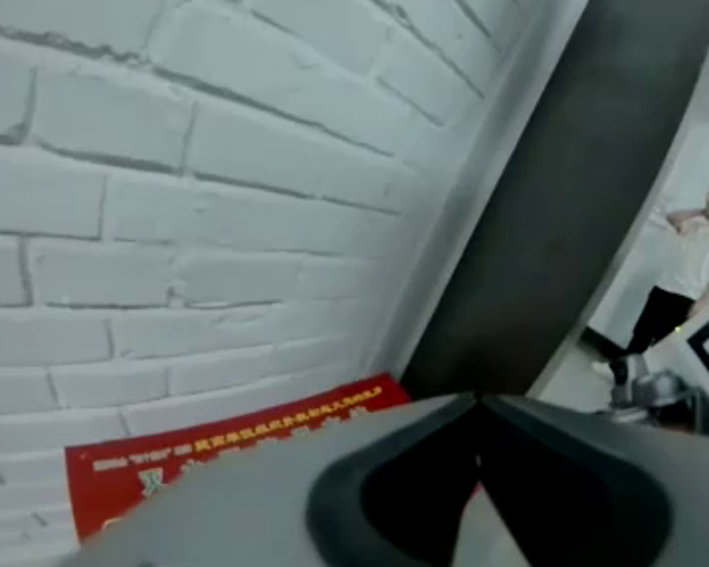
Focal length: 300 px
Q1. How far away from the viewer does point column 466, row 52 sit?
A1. Around 26.5 centimetres

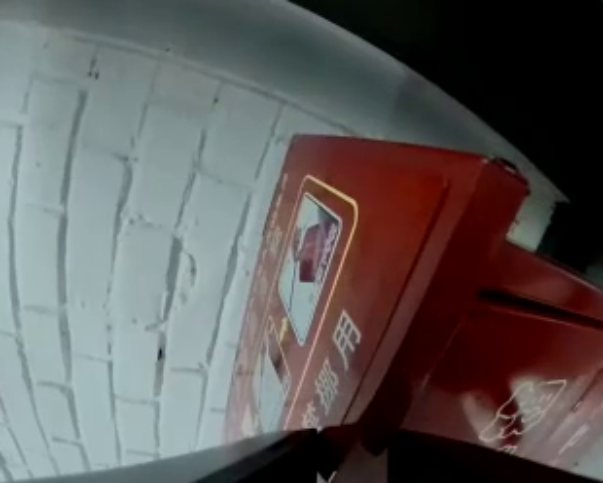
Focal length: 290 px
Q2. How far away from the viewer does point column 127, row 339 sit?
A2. Around 33.6 centimetres

